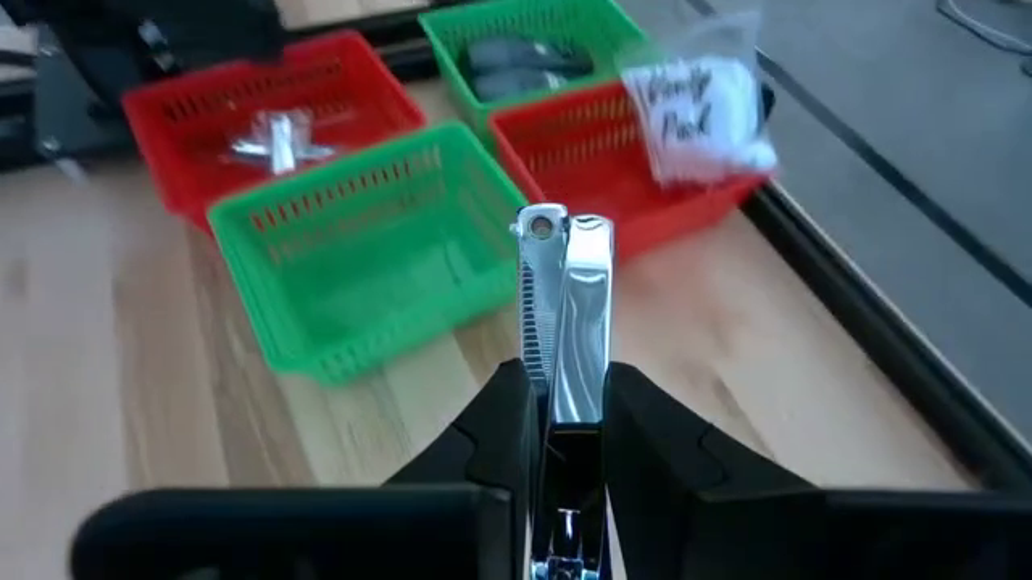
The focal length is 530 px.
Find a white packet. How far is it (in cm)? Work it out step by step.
Position in the image: (689, 78)
Edge pixels: (639, 114), (759, 90)
Span in pixels = √((759 - 639)² + (114 - 90)²) = 122 px
Actual span ≈ 7.4 cm
Depth = focal length × actual span / span in pixels = 530 × 7.4 / 122 = 32.1 cm
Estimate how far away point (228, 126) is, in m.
0.361
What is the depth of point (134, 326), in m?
0.296
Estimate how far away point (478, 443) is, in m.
0.069
